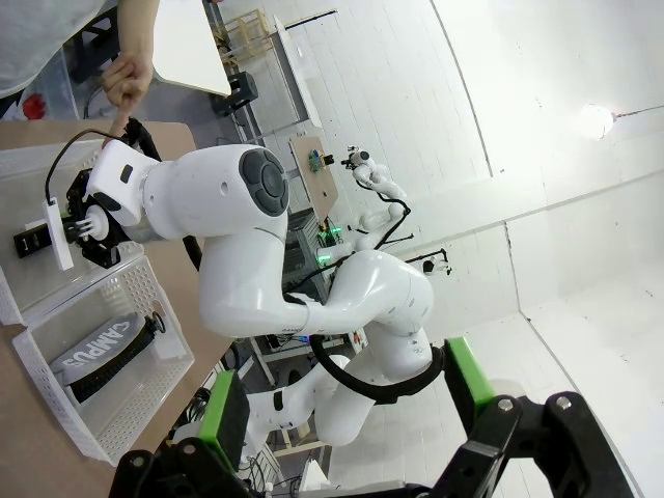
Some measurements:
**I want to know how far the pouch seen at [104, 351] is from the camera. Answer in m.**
0.459 meters.

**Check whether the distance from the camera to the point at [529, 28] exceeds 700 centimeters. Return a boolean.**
False

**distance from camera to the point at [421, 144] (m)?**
3.809 meters.

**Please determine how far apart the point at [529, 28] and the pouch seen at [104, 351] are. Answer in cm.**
443.8 centimeters.

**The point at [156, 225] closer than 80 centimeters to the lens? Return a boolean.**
True

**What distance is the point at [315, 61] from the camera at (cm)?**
365.9 centimeters.

